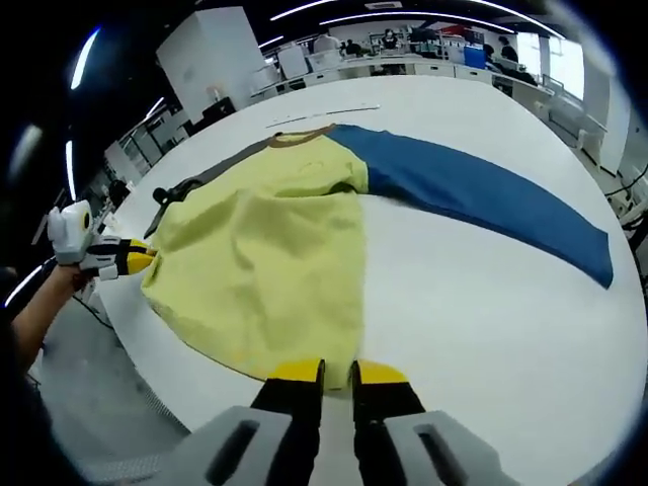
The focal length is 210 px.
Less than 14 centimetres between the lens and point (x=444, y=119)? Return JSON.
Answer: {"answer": false}
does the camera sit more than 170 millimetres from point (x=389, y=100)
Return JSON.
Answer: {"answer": true}
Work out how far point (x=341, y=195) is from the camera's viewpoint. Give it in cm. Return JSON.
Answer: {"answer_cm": 19.5}
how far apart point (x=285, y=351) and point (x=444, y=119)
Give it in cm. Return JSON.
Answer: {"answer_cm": 40.5}
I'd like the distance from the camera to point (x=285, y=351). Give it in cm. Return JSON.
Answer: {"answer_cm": 13.0}
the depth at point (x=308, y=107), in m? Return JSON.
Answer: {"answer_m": 0.477}
